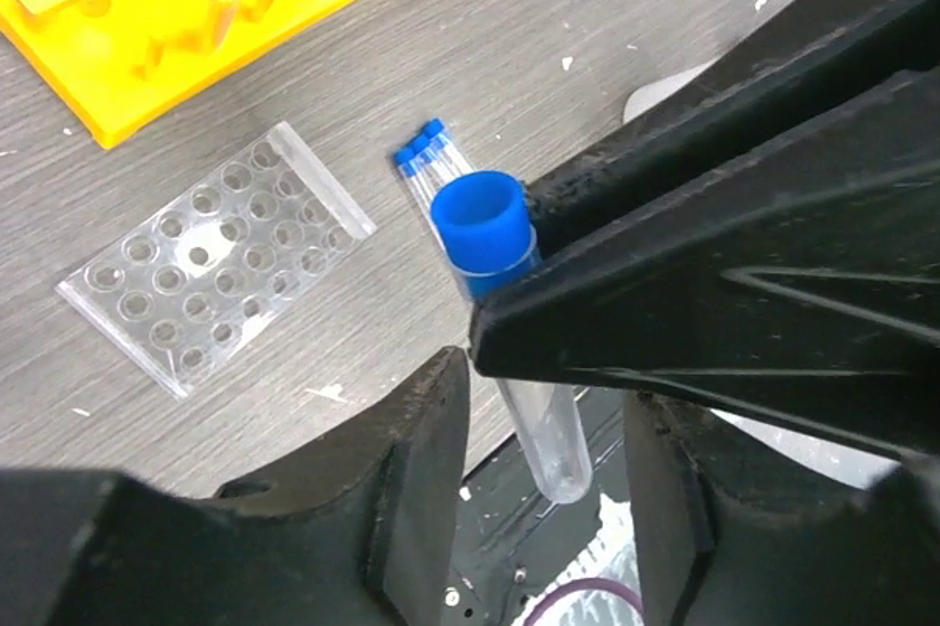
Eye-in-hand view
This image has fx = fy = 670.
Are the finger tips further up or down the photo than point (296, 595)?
up
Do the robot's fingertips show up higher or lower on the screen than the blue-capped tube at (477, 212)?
lower
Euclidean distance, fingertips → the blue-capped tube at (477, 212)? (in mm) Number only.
68
